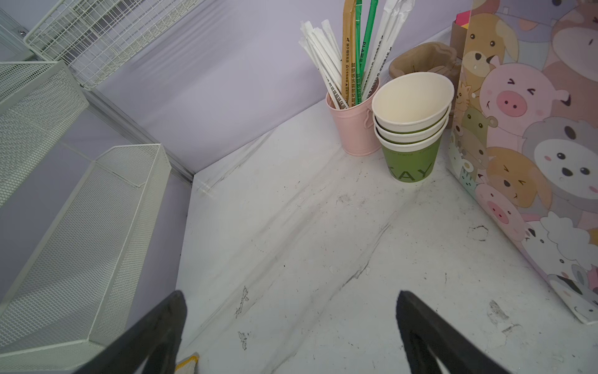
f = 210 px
Align with the pink cup: left or right? Return JSON.
Answer:
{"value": "right"}
Looking at this wrist-camera photo, should the end effector go up or down to be pointed right at the pink cup? Return JSON.
Answer:
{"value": "up"}
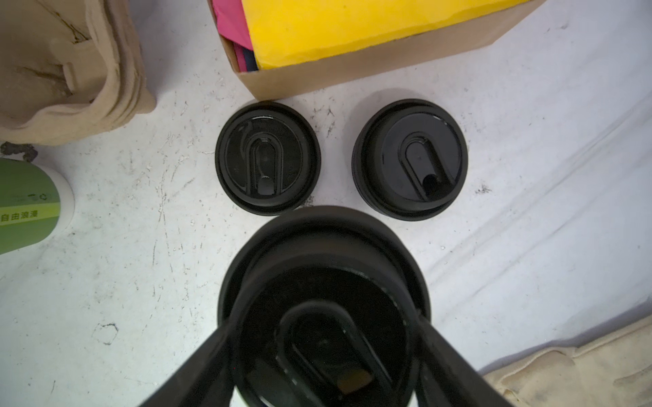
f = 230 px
Align with the black lid at (411, 154): left or right? Return JSON.
Answer:
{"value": "right"}
Looking at this wrist-camera photo, should the end effector go up or down to be pointed right at the black lid at (411, 154)? Return JSON.
Answer:
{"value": "up"}
